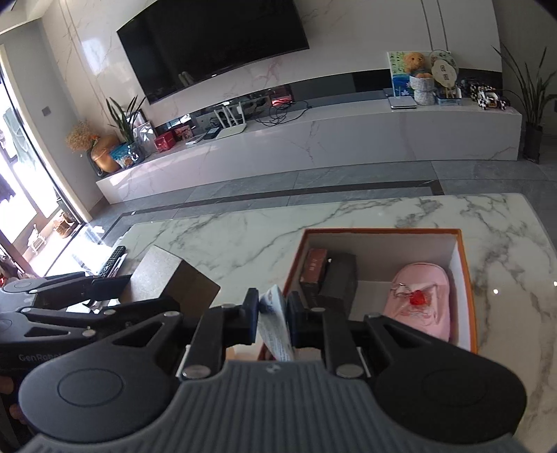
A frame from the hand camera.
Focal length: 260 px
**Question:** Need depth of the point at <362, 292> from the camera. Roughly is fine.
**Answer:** 38 cm

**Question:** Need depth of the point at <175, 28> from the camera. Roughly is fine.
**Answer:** 116 cm

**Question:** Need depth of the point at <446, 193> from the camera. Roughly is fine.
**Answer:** 104 cm

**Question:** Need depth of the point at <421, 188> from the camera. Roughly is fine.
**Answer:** 111 cm

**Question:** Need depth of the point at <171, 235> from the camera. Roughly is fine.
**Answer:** 69 cm

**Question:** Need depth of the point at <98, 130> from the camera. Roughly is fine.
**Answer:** 201 cm

